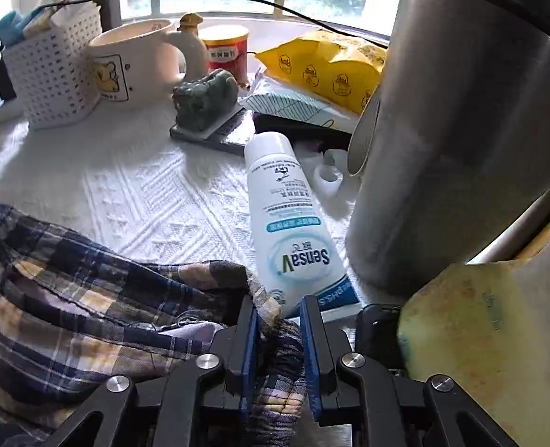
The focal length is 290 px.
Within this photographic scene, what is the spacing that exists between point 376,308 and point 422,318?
0.106 feet

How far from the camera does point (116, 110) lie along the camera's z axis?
25.7 centimetres

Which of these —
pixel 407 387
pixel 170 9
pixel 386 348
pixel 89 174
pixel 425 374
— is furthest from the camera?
pixel 170 9

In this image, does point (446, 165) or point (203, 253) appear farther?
point (203, 253)

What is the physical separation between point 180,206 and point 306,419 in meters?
0.145

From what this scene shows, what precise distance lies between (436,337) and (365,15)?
1940 millimetres

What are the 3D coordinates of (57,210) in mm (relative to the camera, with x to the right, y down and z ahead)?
(-164, -11, 172)

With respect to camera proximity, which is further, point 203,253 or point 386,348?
point 203,253

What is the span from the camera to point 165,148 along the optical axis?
217mm

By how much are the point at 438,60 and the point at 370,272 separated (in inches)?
4.28

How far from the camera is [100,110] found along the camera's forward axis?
0.259 meters

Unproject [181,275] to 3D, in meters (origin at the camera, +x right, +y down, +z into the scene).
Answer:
(-0.044, 0.024, 0.130)

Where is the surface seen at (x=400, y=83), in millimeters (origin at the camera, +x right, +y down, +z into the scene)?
(44, -50, 86)

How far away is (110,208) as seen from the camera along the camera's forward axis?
176 millimetres

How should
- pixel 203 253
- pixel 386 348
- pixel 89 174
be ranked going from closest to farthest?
pixel 386 348 < pixel 203 253 < pixel 89 174

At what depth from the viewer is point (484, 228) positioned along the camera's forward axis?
0.310ft

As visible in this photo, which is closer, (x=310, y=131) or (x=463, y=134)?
(x=463, y=134)

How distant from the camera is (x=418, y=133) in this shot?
0.284ft

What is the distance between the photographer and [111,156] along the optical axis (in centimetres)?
21.0

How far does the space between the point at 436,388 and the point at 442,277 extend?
0.052 metres

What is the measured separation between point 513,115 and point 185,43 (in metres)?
0.261

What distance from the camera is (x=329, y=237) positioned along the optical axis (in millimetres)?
153

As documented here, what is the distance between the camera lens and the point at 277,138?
17.9cm
